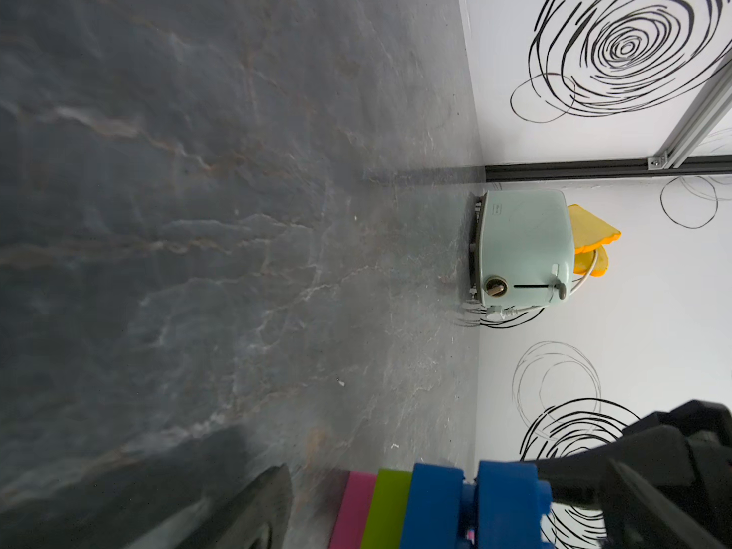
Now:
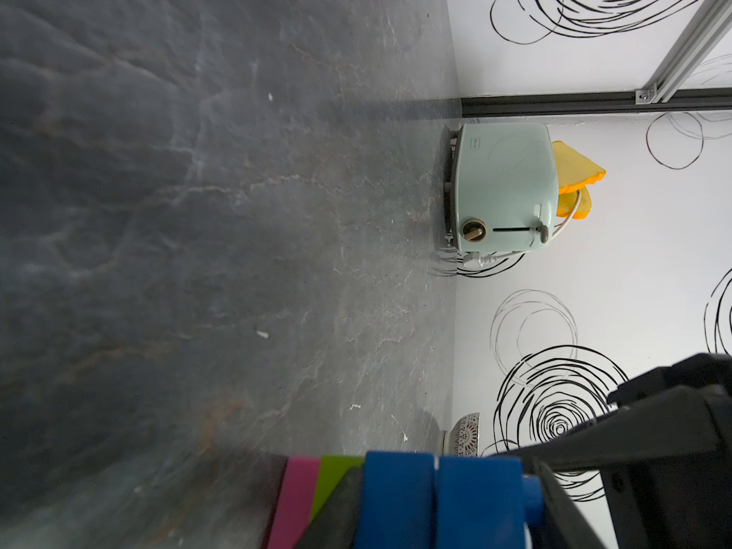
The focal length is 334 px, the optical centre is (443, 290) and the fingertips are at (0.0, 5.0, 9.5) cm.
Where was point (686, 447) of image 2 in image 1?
[664, 480]
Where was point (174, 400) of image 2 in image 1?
[296, 427]
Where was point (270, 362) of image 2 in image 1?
[344, 404]
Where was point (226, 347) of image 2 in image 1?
[322, 392]
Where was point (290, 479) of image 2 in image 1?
[350, 493]
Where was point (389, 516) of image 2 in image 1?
[433, 514]
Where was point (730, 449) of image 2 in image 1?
[707, 487]
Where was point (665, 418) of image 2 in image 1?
[645, 452]
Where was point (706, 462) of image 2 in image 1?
[683, 495]
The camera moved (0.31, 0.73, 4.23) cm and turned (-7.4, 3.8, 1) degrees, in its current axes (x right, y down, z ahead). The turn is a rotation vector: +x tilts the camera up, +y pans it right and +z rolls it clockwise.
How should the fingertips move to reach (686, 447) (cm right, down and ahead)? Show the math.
In image 1: (664, 480)
Lens distortion: small
With the camera's turn undone = (664, 480) rotated by (7.4, -3.8, -1) degrees = (624, 417)
Disparity in x = 624 - 686 = -62 px
Pixels from centre = 624 - 443 = 181 px
Depth = (focal length * move right - pixels from centre * move ahead) / disparity = (334 * 0.31 - 181 * 4.23) / (-62) = (103.54 - 765.63) / (-62) = -662.09 / (-62) = 10.7 cm
Right of the camera: about 7.8 cm
Down from the camera: about 4.7 cm
From the fingertips = (right, down, depth) - fingertips = (7.8, 4.7, 10.7) - (0.0, 5.0, 9.5) = (7.8, -0.3, 1.2) cm
Between the fingers? no
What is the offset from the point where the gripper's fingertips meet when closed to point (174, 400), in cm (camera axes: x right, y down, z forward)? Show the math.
In image 1: (296, 427)
Lens distortion: small
With the camera's turn undone = (296, 427) rotated by (7.4, -3.8, -1) degrees = (278, 385)
Disparity in x = 278 - 174 = 104 px
Pixels from centre = 278 - 443 = -165 px
Depth = (focal length * move right - pixels from centre * move ahead) / disparity = (334 * 0.31 - (-165) * 4.23) / 104 = (103.54 - (-697.95)) / 104 = 801.49 / 104 = 7.7 cm
Right of the camera = (x - centre x) * depth / focal length = (174 - 443) * 7.7 / 334 = -6.2 cm
Down from the camera = (y - centre y) * depth / focal length = (400 - 290) * 7.7 / 334 = 2.5 cm
From the fingertips = (right, down, depth) - fingertips = (-6.2, 2.5, 7.7) - (0.0, 5.0, 9.5) = (-6.2, -2.5, -1.8) cm
Between the fingers? no
